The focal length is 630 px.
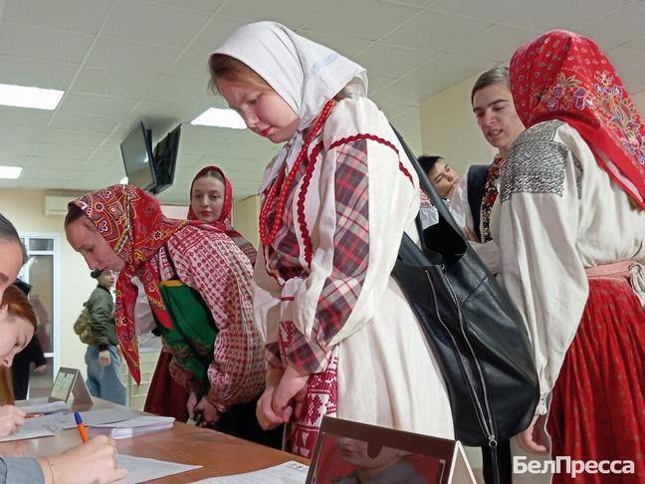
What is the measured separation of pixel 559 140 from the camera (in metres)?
1.25

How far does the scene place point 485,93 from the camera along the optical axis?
1.93 m

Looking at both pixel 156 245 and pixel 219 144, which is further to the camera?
pixel 219 144

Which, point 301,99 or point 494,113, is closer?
point 301,99

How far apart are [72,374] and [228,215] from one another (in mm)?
864

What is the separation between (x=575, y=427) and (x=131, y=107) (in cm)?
510

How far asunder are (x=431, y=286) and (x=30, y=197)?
31.8ft

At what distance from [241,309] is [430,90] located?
13.9 feet

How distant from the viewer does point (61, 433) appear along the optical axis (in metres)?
1.49

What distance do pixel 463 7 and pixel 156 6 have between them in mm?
1869

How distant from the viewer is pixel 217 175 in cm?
285

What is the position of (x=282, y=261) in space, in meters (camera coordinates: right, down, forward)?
(-0.08, 0.04, 1.18)

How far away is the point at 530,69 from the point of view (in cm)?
144

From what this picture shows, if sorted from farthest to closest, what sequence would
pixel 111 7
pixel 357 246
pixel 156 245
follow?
1. pixel 111 7
2. pixel 156 245
3. pixel 357 246

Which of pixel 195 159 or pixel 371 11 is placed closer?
pixel 371 11

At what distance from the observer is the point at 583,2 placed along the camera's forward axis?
396 centimetres

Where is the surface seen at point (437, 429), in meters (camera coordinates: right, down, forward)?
(0.19, 0.31, 1.04)

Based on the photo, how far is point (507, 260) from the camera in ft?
4.02

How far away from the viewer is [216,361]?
63.7 inches

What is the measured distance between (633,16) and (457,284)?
3.96 metres

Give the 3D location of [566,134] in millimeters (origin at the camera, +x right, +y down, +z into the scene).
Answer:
(486, -213, 1253)

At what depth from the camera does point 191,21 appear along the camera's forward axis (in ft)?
12.9

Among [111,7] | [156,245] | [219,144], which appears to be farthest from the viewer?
[219,144]
